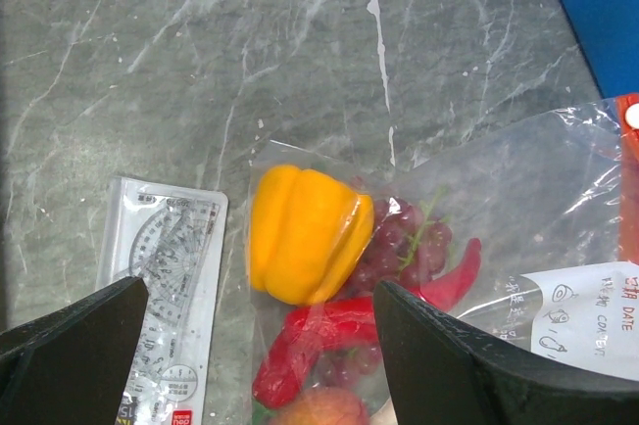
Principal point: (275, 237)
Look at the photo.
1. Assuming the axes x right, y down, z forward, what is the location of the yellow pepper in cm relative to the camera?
(2.0, -1.1, 23.4)
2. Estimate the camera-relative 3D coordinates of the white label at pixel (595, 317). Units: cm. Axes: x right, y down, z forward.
(16.5, 4.1, 21.6)
